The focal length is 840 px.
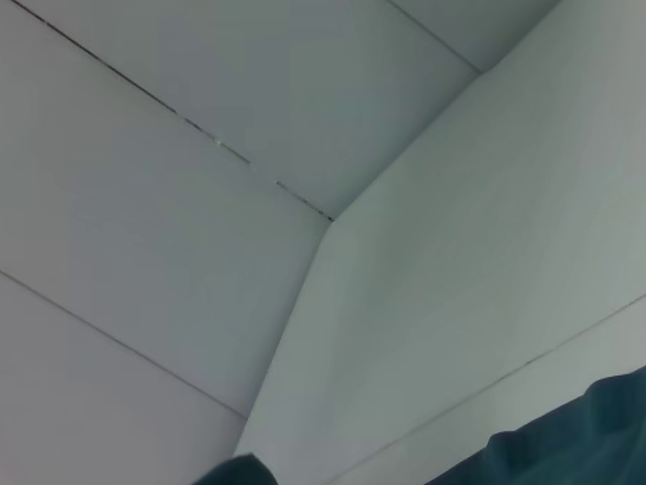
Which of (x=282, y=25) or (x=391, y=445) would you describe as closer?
(x=391, y=445)

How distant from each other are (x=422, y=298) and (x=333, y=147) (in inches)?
20.17

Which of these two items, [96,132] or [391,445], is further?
[96,132]

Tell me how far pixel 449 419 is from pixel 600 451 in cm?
21.2

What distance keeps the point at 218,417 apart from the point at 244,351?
112mm

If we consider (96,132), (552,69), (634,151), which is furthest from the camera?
(96,132)

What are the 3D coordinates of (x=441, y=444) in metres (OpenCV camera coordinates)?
(0.088, 0.149, 0.619)

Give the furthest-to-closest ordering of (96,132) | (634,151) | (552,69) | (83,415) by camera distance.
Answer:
(96,132) > (83,415) > (552,69) > (634,151)

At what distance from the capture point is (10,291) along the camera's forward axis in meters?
1.091

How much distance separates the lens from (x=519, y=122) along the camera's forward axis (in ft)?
2.952

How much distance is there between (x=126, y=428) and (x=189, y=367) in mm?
123

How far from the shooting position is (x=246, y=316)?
1.252m

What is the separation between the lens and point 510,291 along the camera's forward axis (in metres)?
0.669

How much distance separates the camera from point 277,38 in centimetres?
118.4

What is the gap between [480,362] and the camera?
64.3cm

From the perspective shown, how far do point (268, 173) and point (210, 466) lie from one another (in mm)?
488

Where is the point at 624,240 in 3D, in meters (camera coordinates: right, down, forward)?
(0.202, -0.001, 0.562)

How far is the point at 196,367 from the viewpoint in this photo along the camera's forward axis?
1172 millimetres

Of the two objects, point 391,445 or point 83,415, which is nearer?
point 391,445

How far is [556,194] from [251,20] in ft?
2.025

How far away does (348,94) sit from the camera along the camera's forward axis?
122.6 cm

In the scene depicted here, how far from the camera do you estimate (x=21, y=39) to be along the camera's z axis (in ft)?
4.124

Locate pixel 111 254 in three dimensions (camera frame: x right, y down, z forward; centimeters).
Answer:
(-29.6, 1.7, 118.5)
